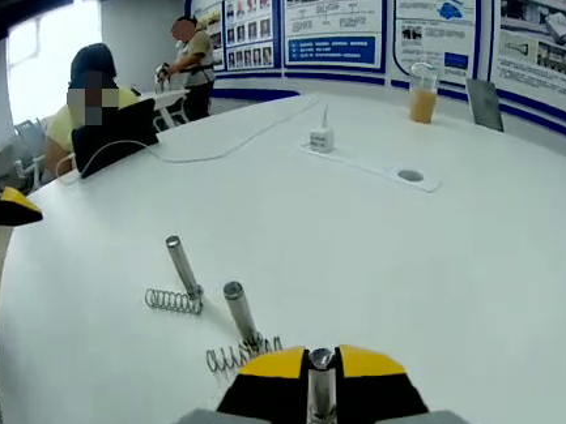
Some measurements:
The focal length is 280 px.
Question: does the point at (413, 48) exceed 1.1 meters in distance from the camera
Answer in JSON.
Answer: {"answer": true}

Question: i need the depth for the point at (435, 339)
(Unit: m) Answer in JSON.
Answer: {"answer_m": 0.159}

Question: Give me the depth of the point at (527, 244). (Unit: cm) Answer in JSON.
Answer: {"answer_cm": 22.3}

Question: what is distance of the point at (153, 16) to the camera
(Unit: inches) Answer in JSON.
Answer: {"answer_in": 133.2}

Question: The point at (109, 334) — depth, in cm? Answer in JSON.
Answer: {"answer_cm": 18.3}

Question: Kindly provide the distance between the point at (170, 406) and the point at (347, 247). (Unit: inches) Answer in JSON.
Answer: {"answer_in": 8.1}

